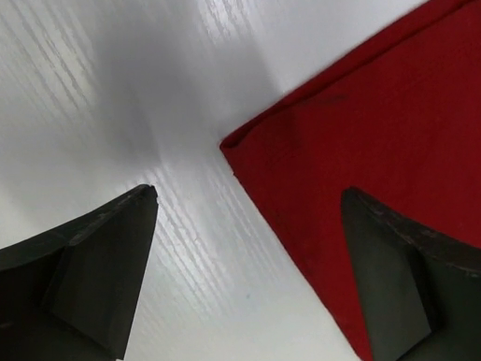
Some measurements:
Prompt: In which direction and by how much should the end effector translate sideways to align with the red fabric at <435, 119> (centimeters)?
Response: Right 9.5 centimeters.

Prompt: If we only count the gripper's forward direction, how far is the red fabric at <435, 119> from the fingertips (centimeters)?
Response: 5.1 centimeters.

